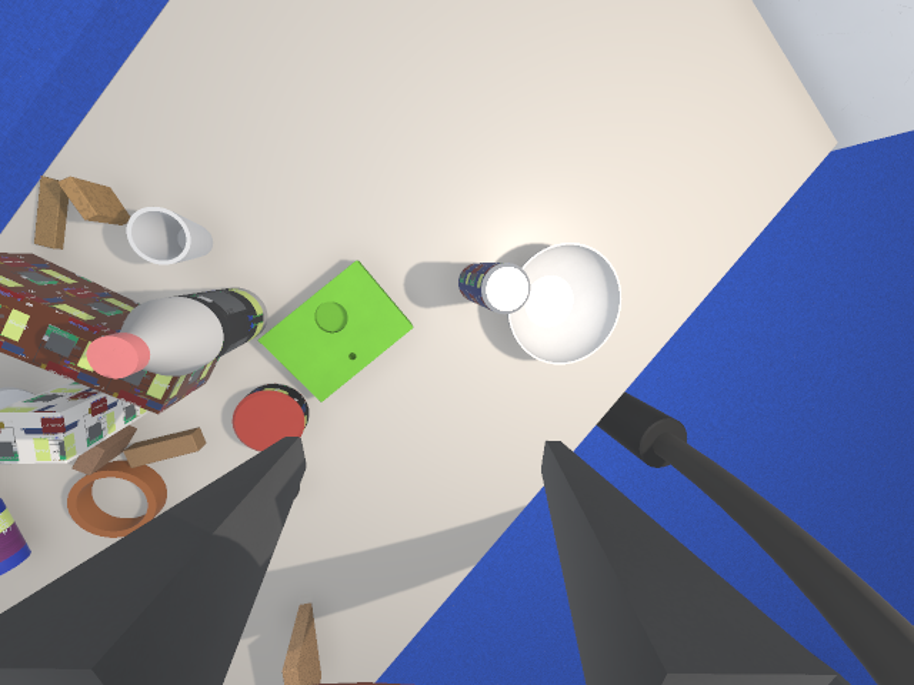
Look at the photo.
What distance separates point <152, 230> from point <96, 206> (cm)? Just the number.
5
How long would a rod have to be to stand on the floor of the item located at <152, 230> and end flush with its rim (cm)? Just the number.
6
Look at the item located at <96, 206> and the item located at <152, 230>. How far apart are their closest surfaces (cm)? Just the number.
4
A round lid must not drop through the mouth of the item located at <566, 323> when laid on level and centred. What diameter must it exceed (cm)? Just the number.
15
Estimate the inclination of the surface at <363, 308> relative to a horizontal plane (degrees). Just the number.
0
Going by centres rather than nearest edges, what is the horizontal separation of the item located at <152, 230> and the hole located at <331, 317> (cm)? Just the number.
18
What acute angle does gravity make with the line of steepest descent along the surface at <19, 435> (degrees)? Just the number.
90
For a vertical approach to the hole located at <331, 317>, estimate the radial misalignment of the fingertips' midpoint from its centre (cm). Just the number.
8
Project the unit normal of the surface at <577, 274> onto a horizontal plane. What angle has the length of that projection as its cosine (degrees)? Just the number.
52
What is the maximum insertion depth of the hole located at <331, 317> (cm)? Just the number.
1
